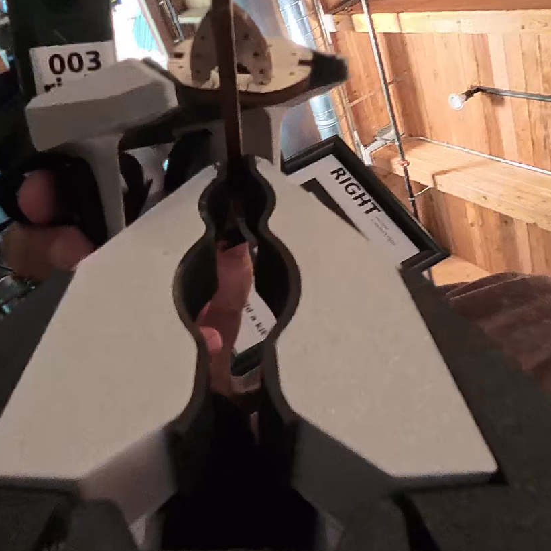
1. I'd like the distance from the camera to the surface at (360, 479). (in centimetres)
Estimated at 6.9 cm.
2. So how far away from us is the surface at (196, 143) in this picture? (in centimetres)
Close to 19.3 cm.
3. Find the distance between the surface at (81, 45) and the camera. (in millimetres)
The depth is 231 mm.
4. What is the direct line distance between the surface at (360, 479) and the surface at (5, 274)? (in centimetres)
Roughly 383.5 cm in a straight line.
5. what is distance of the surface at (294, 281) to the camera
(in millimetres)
Around 96 mm.
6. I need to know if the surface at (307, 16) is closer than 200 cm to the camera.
no
